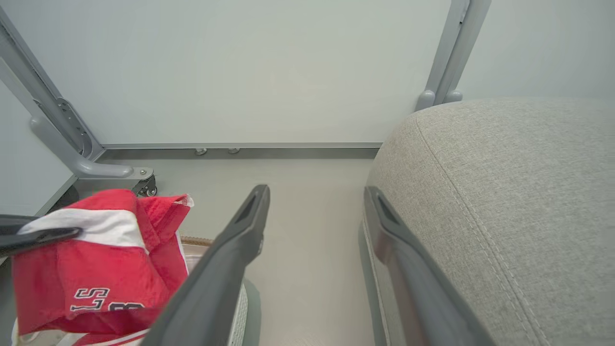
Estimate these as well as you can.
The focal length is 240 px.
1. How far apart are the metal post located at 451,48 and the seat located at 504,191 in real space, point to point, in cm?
45.6 cm
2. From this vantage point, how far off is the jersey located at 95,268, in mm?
214 mm
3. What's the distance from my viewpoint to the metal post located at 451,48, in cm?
51.9 cm
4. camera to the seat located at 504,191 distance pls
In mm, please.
207 mm
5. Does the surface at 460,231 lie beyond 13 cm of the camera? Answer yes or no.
yes
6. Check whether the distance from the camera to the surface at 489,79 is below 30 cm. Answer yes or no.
no
